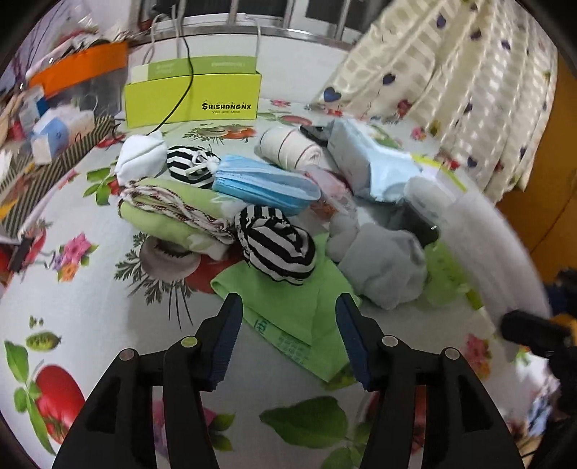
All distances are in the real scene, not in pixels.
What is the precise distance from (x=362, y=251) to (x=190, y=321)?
0.122 metres

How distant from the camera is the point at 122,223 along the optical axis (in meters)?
0.168

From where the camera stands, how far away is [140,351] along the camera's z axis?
0.344 feet

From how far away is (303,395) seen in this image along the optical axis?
0.356ft

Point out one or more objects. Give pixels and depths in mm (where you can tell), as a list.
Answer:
- green cloth (288,306): 136 mm
- counter (90,306)

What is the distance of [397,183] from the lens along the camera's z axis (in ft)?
0.705

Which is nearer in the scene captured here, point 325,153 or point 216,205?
point 216,205

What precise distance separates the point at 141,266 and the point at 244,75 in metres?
0.362

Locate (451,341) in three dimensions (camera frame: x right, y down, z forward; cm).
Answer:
(14.6, 8.8, 14.2)

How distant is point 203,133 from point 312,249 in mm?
293

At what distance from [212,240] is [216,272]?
25 millimetres

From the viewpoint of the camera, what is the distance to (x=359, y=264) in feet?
0.465

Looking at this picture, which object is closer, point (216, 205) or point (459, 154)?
point (216, 205)

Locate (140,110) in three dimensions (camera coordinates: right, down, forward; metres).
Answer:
(-0.281, -0.253, 0.302)

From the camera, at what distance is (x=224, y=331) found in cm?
8.5

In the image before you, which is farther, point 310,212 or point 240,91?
point 240,91

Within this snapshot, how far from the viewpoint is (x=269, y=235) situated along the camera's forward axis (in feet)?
0.421

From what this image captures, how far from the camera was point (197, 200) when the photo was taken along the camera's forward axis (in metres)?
0.156
